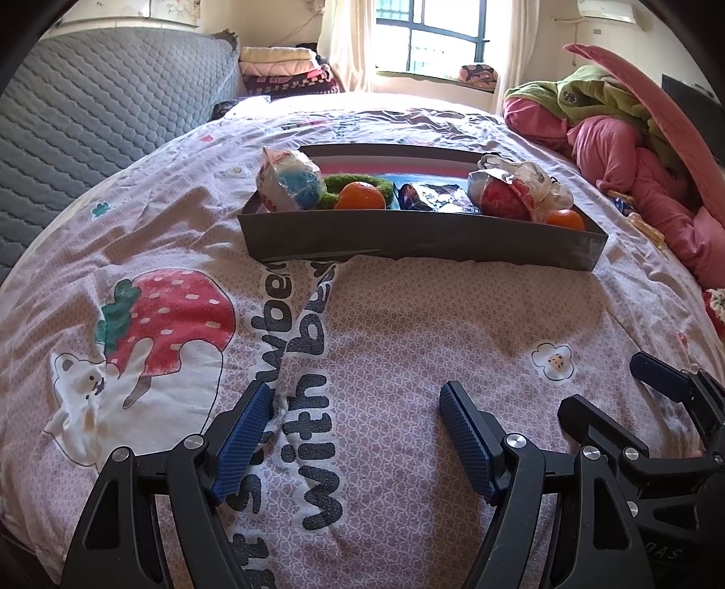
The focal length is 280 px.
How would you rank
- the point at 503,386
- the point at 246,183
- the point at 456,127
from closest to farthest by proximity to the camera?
the point at 503,386 < the point at 246,183 < the point at 456,127

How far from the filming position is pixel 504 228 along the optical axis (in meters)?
0.168

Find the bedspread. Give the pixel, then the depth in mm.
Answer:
(408, 326), 147 mm

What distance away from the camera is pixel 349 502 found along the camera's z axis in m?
0.087

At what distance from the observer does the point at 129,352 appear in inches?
4.91

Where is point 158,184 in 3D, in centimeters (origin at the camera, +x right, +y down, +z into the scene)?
(-30.2, -19.2, 31.1)

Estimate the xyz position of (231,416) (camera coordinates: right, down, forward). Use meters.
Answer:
(-0.043, 0.036, 0.084)

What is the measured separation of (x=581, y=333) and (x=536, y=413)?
0.079m

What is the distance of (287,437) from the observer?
0.106 m

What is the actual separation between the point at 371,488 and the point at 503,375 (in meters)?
0.086

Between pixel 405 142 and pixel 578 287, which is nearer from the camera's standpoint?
pixel 578 287

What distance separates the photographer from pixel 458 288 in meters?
0.165

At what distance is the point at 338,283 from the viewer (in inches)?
6.38

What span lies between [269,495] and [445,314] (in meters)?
0.126

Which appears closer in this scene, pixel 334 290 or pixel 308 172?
pixel 334 290

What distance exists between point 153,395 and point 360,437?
104 mm

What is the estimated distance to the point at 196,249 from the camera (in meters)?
0.214

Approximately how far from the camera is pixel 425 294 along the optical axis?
159mm
